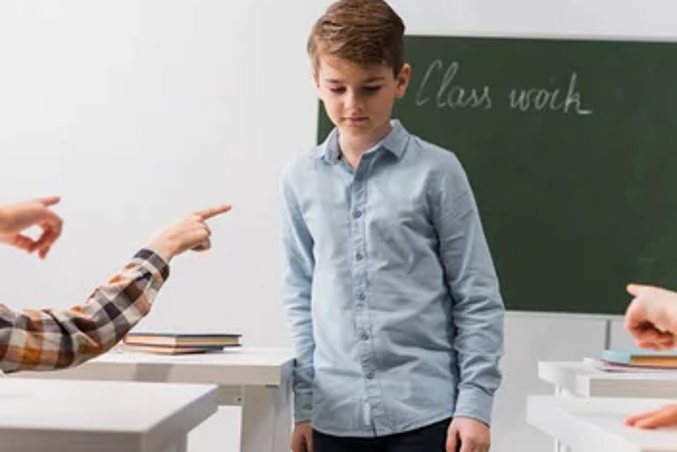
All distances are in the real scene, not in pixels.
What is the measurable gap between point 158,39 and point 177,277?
37.3 inches

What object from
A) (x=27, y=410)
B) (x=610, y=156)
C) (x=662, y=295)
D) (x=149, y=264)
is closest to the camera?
(x=27, y=410)

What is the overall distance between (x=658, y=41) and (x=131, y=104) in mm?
2009

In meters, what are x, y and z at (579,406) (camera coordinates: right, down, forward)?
(0.28, 0.21, 1.17)

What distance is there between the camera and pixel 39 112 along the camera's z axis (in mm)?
4017

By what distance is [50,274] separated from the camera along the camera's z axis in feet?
13.0

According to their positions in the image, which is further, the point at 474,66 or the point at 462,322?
the point at 474,66

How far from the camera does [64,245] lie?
3.96 m

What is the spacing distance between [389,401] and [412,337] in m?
0.12

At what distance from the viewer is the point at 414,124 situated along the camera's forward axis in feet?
12.1

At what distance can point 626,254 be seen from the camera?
3.61 meters

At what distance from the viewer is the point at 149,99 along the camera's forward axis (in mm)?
4010

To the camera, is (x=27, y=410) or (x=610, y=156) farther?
(x=610, y=156)

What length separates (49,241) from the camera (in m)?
1.18

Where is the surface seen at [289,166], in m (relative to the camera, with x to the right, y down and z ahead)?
(-0.09, -0.11, 1.93)

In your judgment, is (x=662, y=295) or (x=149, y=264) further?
(x=149, y=264)

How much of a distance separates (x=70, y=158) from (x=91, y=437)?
3.34m

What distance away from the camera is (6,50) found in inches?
159

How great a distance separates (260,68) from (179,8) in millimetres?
403

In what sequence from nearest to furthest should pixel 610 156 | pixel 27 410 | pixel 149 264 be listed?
pixel 27 410 → pixel 149 264 → pixel 610 156

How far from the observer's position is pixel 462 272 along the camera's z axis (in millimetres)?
1747

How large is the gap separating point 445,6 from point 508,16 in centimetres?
25

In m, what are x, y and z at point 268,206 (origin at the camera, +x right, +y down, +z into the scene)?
(-0.27, -0.08, 3.97)
